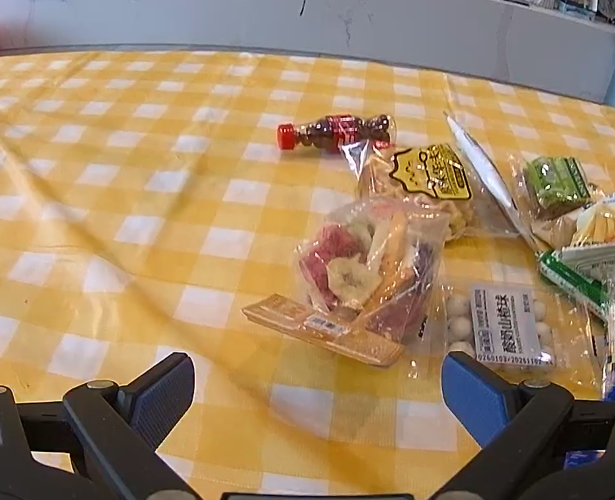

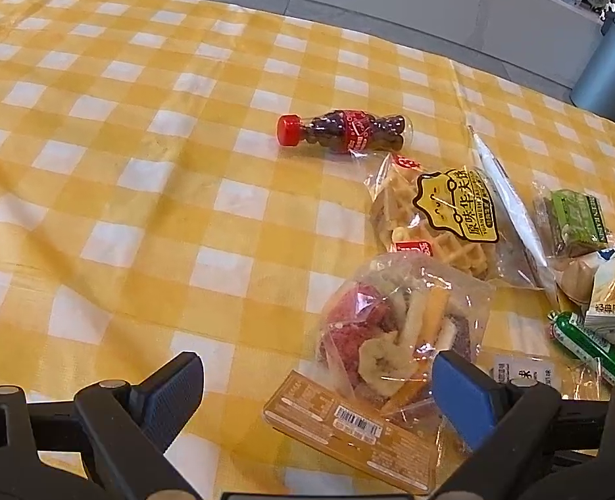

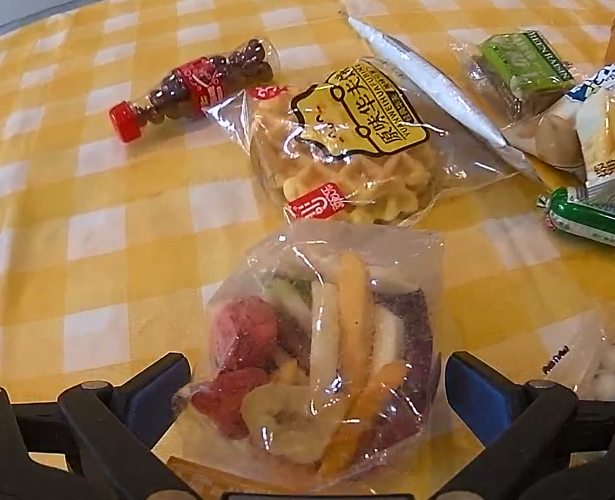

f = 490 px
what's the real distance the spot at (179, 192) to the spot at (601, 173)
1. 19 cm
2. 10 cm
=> 1
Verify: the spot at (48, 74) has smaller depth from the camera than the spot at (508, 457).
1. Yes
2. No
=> 2
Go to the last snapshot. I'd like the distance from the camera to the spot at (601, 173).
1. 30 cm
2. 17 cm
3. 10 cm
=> 2
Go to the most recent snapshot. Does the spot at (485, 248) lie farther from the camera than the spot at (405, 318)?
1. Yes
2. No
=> 1
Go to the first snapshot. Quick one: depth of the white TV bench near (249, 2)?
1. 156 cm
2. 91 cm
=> 1
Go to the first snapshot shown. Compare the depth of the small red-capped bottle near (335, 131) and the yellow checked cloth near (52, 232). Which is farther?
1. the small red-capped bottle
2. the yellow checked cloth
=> 1
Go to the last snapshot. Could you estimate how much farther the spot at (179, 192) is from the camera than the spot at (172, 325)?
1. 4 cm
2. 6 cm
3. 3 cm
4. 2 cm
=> 1
